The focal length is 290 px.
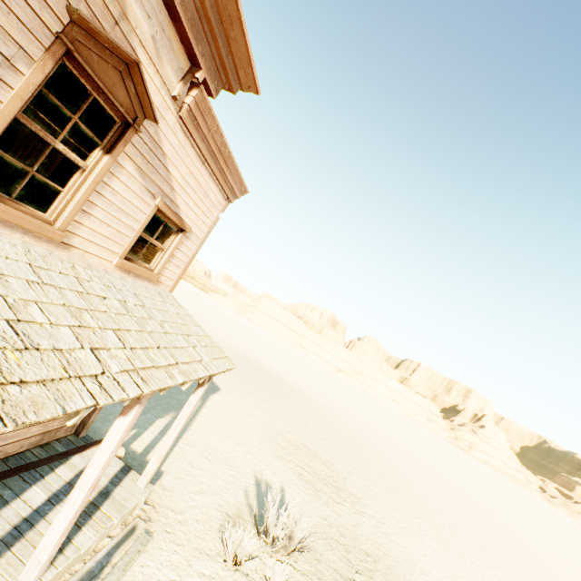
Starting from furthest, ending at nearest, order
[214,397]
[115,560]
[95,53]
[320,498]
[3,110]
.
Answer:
[214,397] > [320,498] > [115,560] > [95,53] > [3,110]

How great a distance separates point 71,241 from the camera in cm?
396

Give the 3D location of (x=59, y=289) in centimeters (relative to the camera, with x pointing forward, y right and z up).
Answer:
(322, -256, 2)

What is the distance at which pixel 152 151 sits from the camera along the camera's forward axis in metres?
4.39

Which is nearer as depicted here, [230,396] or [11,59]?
[11,59]

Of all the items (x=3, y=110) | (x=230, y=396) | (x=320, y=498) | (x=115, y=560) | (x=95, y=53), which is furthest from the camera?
(x=230, y=396)

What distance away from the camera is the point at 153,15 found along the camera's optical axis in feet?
11.3

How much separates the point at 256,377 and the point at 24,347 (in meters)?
22.7

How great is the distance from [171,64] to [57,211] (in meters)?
2.48

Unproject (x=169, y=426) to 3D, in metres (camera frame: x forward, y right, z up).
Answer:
(9.45, -3.94, -4.41)

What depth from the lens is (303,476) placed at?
37.6ft

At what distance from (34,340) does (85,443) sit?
523cm

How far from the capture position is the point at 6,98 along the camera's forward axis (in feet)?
8.81

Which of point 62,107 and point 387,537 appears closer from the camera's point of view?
point 62,107

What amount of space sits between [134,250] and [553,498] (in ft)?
348

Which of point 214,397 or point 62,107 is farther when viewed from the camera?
point 214,397

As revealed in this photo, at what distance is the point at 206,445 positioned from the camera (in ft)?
31.5

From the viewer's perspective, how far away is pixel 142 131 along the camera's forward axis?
4078 millimetres

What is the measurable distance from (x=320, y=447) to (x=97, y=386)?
16.0 m

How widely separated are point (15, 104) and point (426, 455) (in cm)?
4436

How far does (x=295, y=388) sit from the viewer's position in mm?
29250

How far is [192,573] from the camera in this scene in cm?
524

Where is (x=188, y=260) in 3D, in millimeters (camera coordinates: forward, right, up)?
(6781, -2384, 710)
